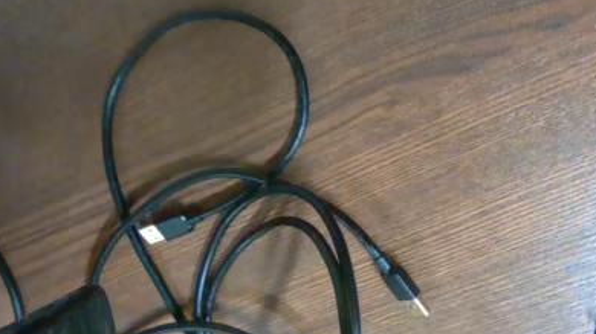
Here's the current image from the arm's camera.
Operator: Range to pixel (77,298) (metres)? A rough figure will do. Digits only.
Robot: 0.09
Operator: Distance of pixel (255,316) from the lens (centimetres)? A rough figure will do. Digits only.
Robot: 30
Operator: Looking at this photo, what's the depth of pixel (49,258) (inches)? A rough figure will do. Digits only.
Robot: 13
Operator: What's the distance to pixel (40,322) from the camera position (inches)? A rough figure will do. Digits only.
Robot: 3
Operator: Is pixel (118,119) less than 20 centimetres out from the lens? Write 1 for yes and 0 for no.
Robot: 0
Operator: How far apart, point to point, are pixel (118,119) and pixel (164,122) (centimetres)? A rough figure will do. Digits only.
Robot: 3
